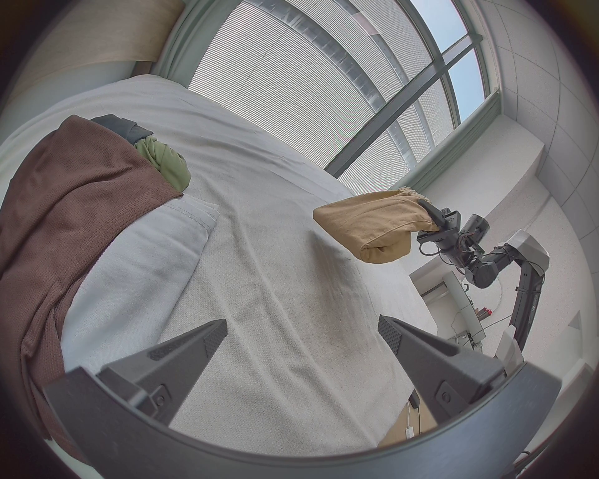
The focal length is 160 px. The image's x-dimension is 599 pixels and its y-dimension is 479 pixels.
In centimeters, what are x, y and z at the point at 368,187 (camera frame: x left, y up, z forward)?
(-77.2, 59.0, 167.2)

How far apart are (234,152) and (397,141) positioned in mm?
1607

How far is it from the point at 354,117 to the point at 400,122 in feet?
1.525

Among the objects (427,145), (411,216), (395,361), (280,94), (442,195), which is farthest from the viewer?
(442,195)

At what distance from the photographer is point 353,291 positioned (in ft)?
1.346

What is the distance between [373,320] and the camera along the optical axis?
1.273 feet

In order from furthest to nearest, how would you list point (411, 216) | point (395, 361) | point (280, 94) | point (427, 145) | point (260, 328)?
1. point (427, 145)
2. point (280, 94)
3. point (395, 361)
4. point (411, 216)
5. point (260, 328)

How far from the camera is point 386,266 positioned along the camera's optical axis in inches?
29.54

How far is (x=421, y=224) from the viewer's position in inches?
10.06

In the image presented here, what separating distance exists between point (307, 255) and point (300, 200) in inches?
9.43

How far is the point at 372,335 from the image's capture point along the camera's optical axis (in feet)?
1.122

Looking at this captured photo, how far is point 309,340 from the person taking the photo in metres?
0.236

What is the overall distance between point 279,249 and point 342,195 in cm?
93.5

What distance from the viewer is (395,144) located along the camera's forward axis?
1318 millimetres

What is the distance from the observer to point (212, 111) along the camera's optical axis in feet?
1.874

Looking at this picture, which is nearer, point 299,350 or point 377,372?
point 299,350

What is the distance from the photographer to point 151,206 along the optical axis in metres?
0.156

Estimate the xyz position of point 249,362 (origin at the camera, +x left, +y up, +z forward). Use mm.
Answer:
(60, -147, 161)

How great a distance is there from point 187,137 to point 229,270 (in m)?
0.384

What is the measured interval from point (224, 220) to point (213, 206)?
0.105ft

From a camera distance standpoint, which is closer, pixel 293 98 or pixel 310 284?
pixel 310 284

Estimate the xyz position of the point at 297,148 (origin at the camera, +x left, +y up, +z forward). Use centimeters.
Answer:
(1.4, 76.9, 125.1)
